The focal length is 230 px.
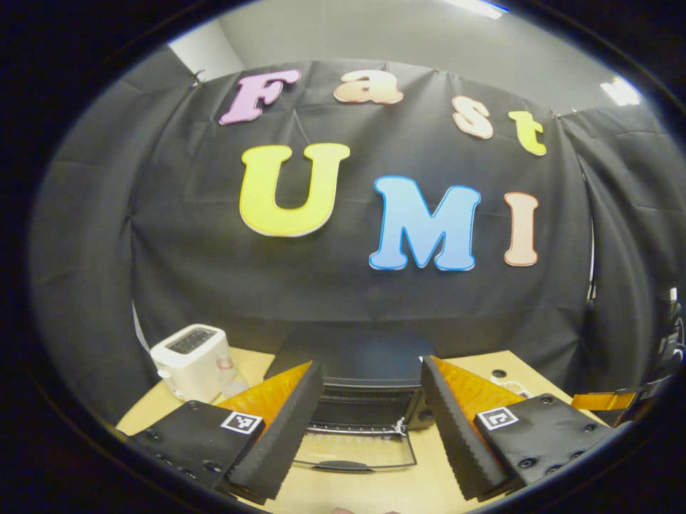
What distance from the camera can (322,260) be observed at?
0.69m

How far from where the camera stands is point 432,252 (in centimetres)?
69.2

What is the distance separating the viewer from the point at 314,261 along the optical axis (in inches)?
27.05

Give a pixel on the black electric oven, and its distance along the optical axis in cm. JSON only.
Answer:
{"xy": [355, 358], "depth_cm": 42.1}

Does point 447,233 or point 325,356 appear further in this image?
point 447,233

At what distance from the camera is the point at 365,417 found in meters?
0.37

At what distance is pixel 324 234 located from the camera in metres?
0.68

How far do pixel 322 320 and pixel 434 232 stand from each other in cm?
47.7

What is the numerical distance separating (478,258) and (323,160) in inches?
24.88

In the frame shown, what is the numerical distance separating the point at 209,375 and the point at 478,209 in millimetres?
984

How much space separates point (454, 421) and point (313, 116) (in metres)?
0.87

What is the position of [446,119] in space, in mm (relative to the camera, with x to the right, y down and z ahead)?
(356, -573, 624)

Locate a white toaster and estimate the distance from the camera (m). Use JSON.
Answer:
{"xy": [194, 361], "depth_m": 0.386}

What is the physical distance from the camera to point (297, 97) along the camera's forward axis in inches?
25.03

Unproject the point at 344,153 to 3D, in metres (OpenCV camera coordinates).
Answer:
(-0.001, -0.366, 0.649)

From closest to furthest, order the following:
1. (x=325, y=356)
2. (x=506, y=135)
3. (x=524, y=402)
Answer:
(x=524, y=402), (x=325, y=356), (x=506, y=135)

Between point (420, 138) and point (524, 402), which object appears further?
point (420, 138)

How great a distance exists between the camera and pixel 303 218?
66.6 centimetres

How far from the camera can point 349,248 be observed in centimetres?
68.4
